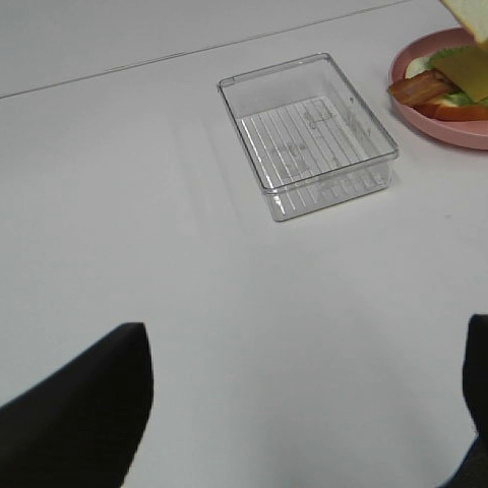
Input: From the camera's perspective on the wrist, up or down to point at the bread at (487, 19)?
Output: Up.
Input: How far must you still advance to be level with the bread at (487, 19)? A rough figure will do.
Output: 38 centimetres.
Input: Where does the bread at (487, 19) sit laterally compared with the fingertips? A rough figure will do.
Output: Right by 17 centimetres.
